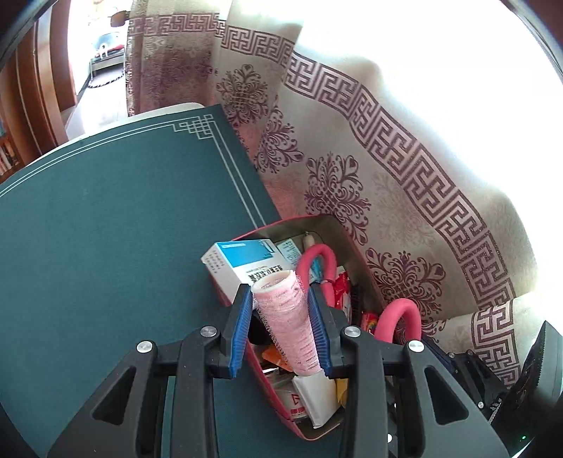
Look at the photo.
Prompt: Looking at this photo, what's the depth of the spot at pixel (232, 321)? Tell me briefly.
Response: 8.4 centimeters.

Prompt: Quick sanity check: the spot at pixel (385, 199) more than 40 centimeters out from the camera? Reply YES or NO.
Response: NO

Prompt: which is nearer, the spot at pixel (158, 91) or the spot at pixel (402, 228)
Tell me briefly.
Response: That's the spot at pixel (402, 228).

Prompt: What's the depth to the spot at pixel (412, 125)? Tell me briefly.
Response: Roughly 14.6 centimeters from the viewpoint.

